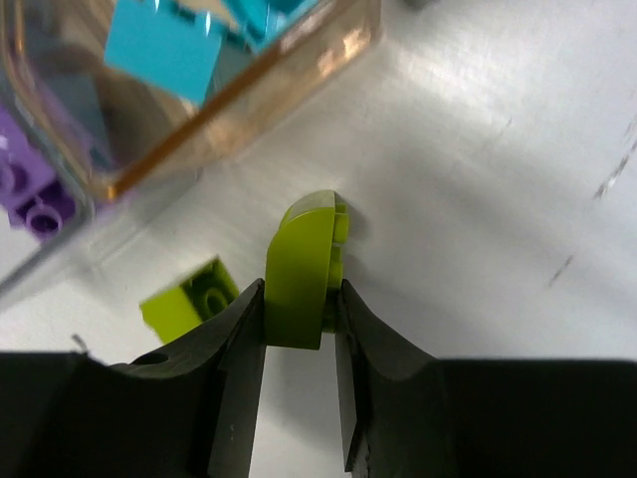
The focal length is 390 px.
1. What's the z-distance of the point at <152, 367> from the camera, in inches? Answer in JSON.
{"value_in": 2.6}
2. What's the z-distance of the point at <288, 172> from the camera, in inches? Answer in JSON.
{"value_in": 5.7}
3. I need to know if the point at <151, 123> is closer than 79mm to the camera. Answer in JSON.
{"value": false}
